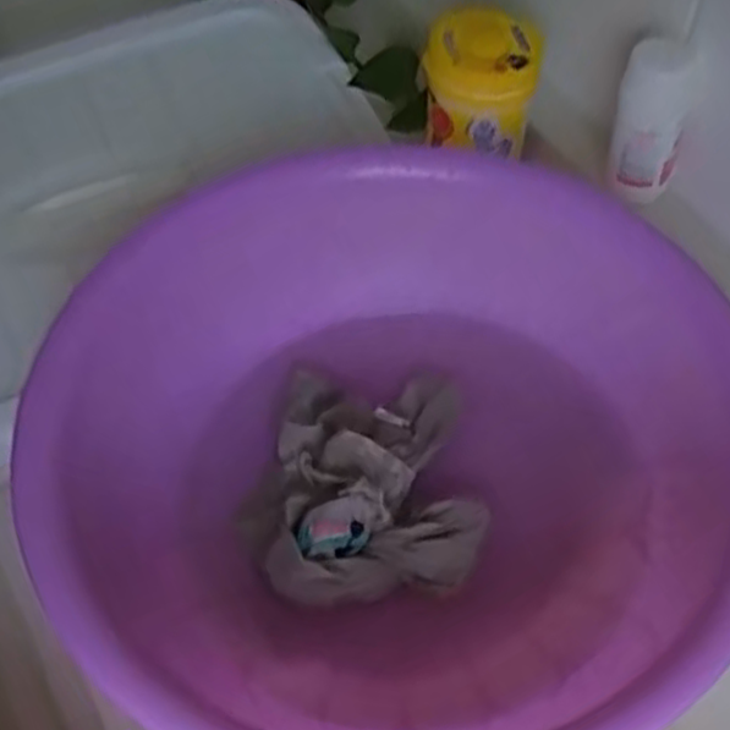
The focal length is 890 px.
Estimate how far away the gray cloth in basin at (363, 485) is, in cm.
48.9
